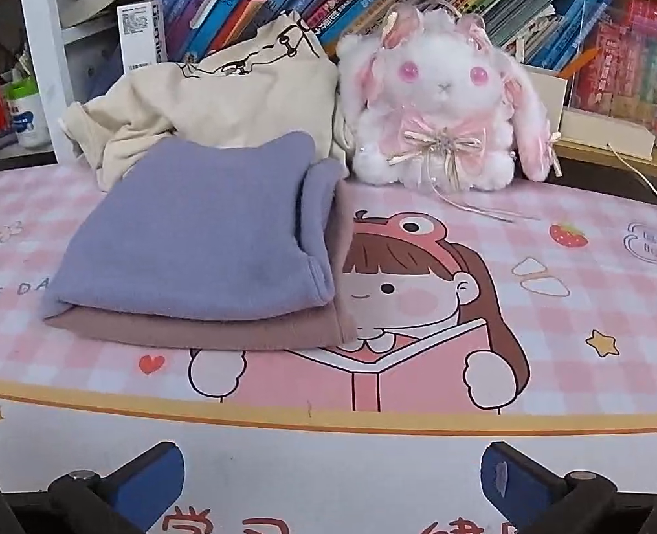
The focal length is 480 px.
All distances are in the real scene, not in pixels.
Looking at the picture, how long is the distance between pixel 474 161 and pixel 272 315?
269mm

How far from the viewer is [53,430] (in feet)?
0.763

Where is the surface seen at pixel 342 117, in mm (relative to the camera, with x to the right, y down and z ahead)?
(13, -143, 446)

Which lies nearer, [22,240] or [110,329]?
[110,329]

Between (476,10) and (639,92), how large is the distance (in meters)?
0.216

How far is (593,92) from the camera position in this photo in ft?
1.583

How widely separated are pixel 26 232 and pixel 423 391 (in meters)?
0.400

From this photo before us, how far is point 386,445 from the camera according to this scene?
0.231 meters

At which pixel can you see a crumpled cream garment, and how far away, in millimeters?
[209, 94], 471 millimeters

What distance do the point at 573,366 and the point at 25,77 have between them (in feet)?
2.698

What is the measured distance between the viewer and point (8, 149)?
0.613 m

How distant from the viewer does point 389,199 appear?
0.437 metres

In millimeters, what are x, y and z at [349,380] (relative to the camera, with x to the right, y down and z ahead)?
(12, 64, 266)

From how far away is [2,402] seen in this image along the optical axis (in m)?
0.246

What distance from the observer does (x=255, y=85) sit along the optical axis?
0.472 metres

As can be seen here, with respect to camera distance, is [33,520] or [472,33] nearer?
[33,520]

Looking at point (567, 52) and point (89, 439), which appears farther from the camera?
point (567, 52)

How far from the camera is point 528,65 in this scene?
0.487m
